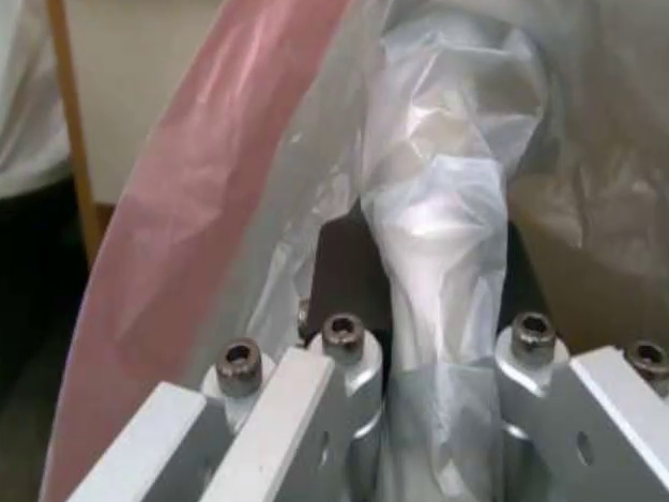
**Question:** Do you think pixel column 2, row 475 or pixel column 80, row 155 is closer to the camera? Return JSON.
**Answer:** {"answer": "pixel column 80, row 155"}

**Question:** From this vantage point, how far off is pixel column 18, row 94 in inches? Return JSON.
**Answer:** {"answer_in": 16.6}

**Question:** Where along the depth axis is pixel column 36, row 55, counting from the camera in inches? Return JSON.
**Answer:** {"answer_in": 16.7}

**Question:** Now find how far pixel column 80, row 155 is from pixel column 18, row 94. [inches] Return JSON.
**Answer:** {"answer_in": 2.4}

**Question:** Give me the depth of pixel column 173, row 28. [inches] Return JSON.
**Answer:** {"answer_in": 14.6}

